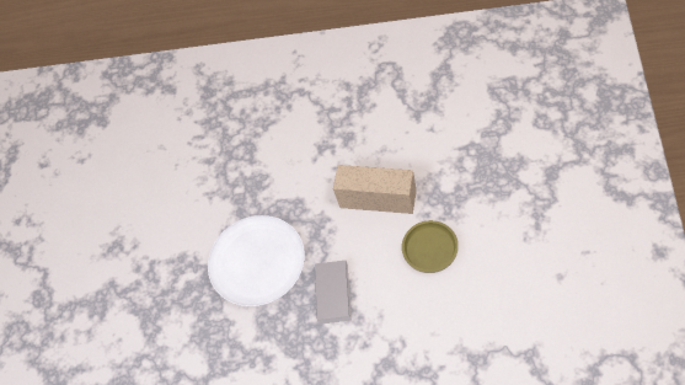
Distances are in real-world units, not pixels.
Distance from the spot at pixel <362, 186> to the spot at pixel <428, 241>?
124 millimeters

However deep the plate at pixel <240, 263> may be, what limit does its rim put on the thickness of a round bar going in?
141 millimeters

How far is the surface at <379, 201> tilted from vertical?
0 deg

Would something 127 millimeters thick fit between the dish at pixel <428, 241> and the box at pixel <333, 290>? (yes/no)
no

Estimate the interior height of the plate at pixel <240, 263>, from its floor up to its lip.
11 millimeters

